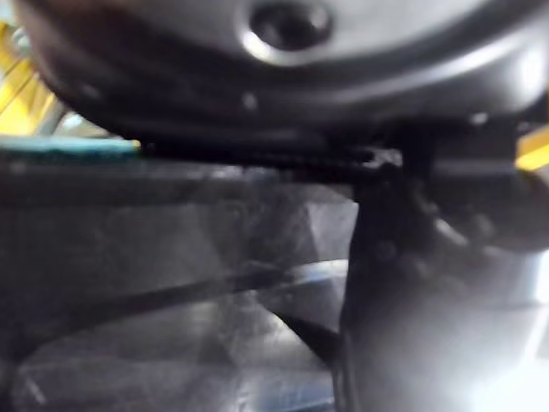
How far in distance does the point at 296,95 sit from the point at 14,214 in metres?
0.065

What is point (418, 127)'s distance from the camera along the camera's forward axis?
2.08 inches

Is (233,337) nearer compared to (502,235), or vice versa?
(502,235)

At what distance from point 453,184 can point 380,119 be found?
0.018 metres

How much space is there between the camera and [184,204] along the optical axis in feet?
0.241

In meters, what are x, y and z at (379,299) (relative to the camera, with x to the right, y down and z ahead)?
(0.022, 0.020, 0.058)

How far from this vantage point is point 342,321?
7.1cm

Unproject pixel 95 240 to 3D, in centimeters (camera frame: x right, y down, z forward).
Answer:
(-4.2, 0.8, 7.0)

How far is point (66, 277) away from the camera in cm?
7.2

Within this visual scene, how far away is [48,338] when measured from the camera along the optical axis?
74 mm

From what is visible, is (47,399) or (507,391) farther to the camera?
(47,399)

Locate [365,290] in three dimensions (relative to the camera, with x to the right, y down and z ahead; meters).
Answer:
(0.020, 0.019, 0.062)

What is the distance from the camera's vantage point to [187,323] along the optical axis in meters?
0.084

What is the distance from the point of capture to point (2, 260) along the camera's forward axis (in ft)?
0.219

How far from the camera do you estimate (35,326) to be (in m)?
0.072

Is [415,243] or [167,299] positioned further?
[167,299]

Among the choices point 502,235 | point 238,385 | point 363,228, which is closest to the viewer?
point 502,235

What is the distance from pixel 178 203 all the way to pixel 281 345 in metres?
0.057

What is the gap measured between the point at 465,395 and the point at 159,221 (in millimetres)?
75

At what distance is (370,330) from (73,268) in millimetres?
72

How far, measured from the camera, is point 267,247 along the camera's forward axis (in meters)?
0.088

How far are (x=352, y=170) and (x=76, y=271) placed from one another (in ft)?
0.234

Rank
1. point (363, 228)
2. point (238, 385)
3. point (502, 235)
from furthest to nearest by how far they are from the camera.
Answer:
1. point (238, 385)
2. point (363, 228)
3. point (502, 235)
